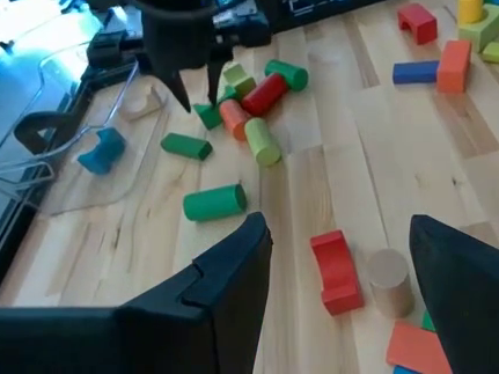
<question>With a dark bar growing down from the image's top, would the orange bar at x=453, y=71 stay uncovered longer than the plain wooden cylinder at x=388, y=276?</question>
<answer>no</answer>
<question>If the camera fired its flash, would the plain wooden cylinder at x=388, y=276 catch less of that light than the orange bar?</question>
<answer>no</answer>
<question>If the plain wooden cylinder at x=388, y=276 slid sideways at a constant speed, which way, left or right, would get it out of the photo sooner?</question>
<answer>right</answer>
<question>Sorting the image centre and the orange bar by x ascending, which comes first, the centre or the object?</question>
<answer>the centre</answer>
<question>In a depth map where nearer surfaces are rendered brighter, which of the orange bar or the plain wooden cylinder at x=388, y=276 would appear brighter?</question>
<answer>the plain wooden cylinder</answer>
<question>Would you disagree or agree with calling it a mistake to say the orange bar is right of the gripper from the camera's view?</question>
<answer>disagree</answer>
